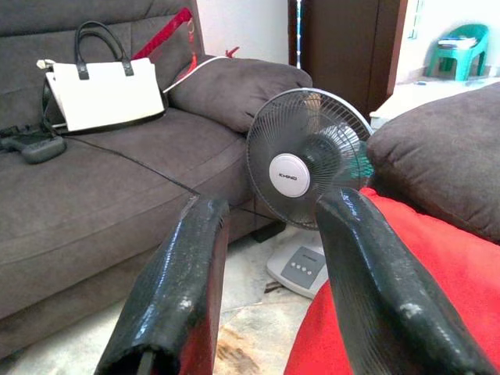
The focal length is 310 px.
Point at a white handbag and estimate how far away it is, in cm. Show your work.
Position in the image: (98, 94)
Endpoints: (55, 99), (144, 58)
Apparent size = √((144 - 55)² + (99 - 58)²) = 98 px
Actual size ≈ 27.8 cm
Depth = focal length · actual size / apparent size = 310 · 27.8 / 98 = 87.9 cm
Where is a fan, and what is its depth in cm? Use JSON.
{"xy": [308, 136], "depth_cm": 67.7}
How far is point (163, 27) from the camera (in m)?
1.10
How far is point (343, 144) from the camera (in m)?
0.65
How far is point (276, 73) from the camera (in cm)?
85.2
